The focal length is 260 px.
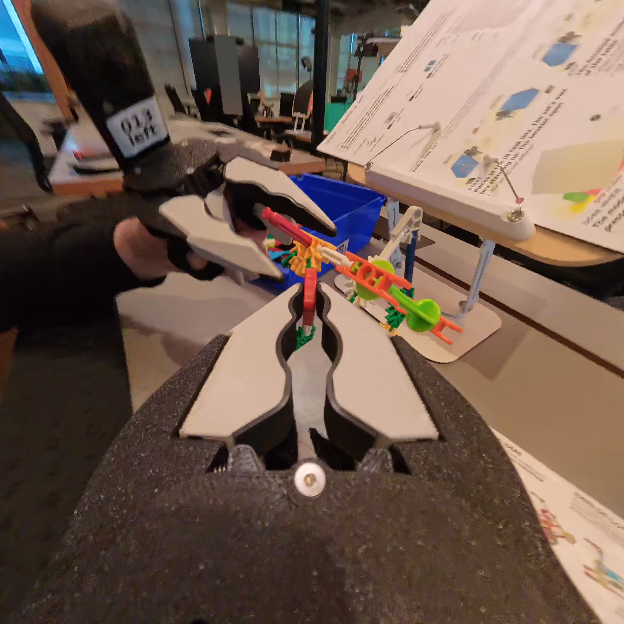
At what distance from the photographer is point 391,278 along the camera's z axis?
0.124 metres

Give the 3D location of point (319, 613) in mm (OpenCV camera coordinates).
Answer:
(1, 42, 37)

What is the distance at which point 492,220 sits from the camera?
0.239 m

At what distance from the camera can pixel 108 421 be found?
231mm

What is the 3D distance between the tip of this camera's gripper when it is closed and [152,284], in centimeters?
26.3

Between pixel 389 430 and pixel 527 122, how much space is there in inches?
13.92

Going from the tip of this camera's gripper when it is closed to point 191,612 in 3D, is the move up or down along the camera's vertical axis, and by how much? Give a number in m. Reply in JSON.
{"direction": "down", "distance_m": 0.057}

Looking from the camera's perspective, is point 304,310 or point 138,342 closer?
point 304,310

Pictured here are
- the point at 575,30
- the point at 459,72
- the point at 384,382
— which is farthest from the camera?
the point at 459,72

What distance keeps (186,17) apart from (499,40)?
7.243 m

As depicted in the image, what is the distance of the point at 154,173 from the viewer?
0.191 metres

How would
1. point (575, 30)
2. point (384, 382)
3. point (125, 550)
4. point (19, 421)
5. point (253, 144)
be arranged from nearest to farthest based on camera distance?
point (125, 550) → point (384, 382) → point (19, 421) → point (575, 30) → point (253, 144)

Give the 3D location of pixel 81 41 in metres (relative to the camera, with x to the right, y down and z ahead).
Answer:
(-0.119, -0.140, 0.135)

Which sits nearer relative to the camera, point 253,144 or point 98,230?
point 98,230

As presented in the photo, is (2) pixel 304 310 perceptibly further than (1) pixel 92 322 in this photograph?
No

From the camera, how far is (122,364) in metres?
0.290

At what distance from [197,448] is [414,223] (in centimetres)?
22.9

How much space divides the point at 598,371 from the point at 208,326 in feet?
1.644

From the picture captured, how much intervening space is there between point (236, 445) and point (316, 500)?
0.076 ft

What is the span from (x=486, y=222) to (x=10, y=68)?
673.4 cm

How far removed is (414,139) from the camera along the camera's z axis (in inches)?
13.25

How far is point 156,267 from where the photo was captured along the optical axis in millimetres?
287

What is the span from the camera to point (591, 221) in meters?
0.206

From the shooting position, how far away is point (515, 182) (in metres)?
0.250

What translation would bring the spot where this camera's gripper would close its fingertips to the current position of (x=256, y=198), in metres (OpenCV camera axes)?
(-0.041, -0.068, 0.039)

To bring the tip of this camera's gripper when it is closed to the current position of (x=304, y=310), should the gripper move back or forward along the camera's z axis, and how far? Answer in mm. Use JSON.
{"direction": "back", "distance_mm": 25}

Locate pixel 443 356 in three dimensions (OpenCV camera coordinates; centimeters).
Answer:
(16.6, 5.6, 33.0)
